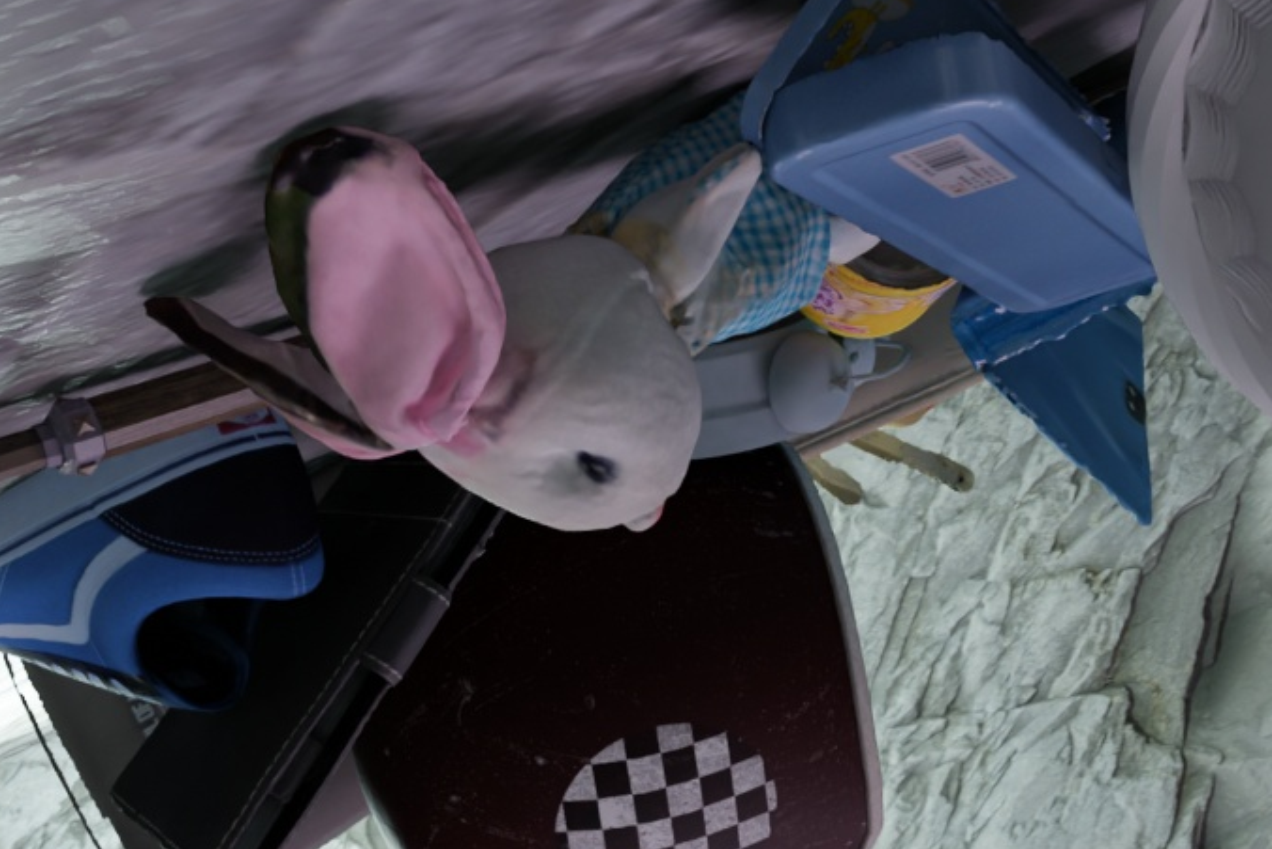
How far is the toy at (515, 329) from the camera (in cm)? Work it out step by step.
Edge pixels: (283, 153), (688, 474)
Physical span ~ 13.8 cm
Span in pixels = sqrt((688 - 283)**2 + (474 - 153)**2) = 517 px
Focal length ~ 1730 px
Distance = focal length * physical span / span in pixels = 1730 * 13.8 / 517 = 46.2 cm
